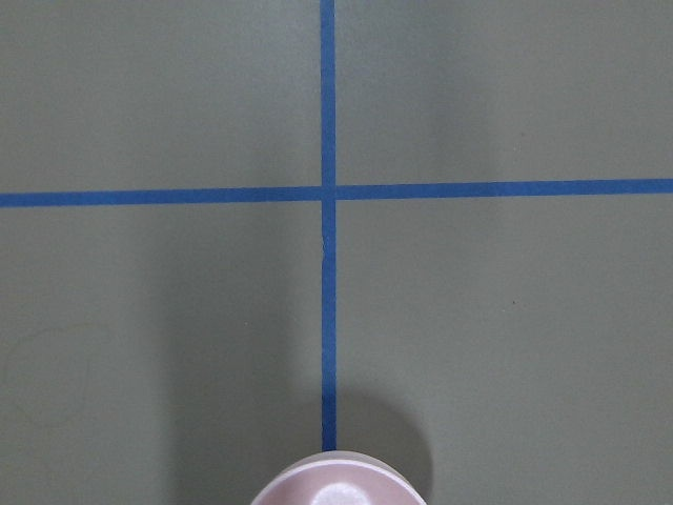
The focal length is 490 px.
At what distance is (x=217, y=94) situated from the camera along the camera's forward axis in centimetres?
34.3

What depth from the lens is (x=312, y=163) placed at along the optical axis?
34.1cm

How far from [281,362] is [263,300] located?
0.148 ft

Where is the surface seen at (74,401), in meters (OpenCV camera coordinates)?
(-0.187, 0.107, 0.344)

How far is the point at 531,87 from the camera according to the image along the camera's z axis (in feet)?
1.103

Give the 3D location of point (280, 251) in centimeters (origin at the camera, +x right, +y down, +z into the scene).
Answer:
(-4.0, 0.1, 34.1)

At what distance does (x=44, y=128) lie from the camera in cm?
34.7

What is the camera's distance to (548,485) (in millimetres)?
333

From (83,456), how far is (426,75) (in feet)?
1.186

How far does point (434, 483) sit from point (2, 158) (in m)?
0.383

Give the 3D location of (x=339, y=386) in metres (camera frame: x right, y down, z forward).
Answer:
(0.002, 0.095, 0.339)

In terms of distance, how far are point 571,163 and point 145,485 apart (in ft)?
1.225

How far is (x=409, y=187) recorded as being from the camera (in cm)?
33.8

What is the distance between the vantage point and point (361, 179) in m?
0.340

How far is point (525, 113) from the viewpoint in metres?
0.336

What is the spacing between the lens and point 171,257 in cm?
34.3

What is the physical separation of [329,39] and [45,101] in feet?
0.682

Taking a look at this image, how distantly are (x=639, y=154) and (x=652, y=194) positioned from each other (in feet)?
0.095
